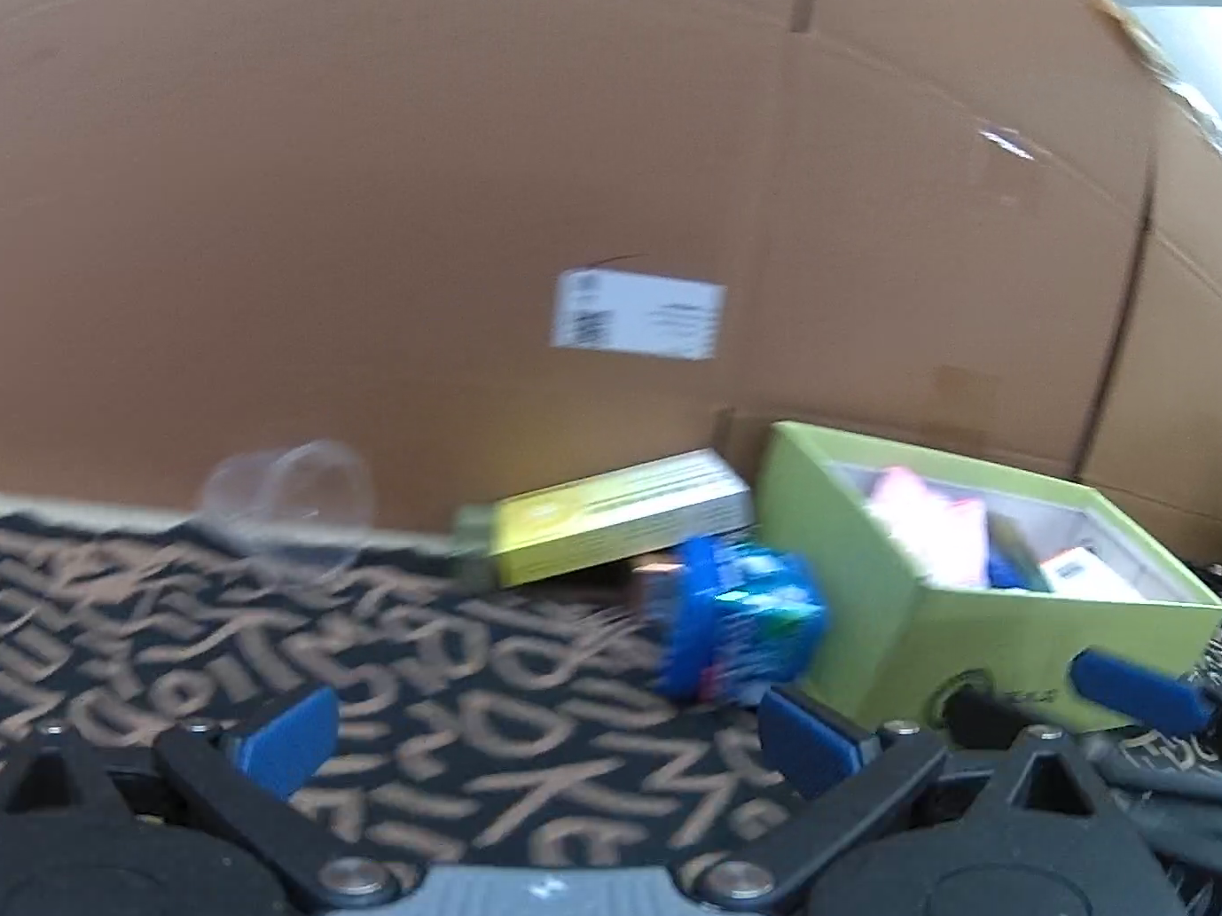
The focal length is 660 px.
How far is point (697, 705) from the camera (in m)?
0.264
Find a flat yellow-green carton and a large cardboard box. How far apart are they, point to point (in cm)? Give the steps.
Flat yellow-green carton: at (614, 519), depth ≈ 30.7 cm
Large cardboard box: at (455, 217), depth ≈ 28.6 cm
Gap in the image plane ≈ 16.1 cm
Depth gap = 30.7 - 28.6 = 2.1 cm
Distance = √(gap in the image plane² + depth gap²) = √(16.1² + 2.1²) = 16.2 cm
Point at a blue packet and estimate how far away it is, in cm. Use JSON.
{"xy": [739, 616], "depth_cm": 24.4}
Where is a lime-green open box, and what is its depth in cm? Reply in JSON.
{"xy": [987, 652], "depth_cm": 21.7}
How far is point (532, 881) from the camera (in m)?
0.063
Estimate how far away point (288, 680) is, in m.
0.241
